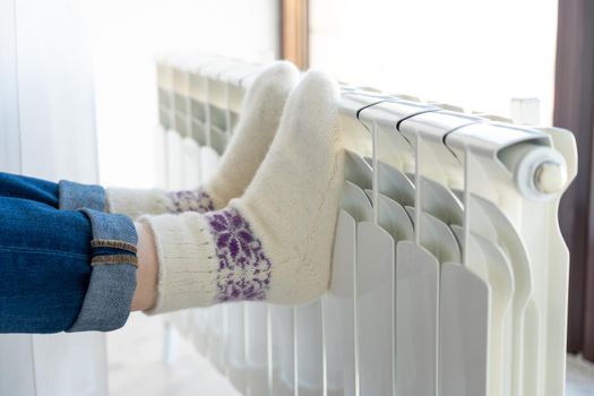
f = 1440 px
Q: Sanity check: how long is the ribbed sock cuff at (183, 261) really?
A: 0.10 metres.
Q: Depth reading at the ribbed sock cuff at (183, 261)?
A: 1.50 metres.
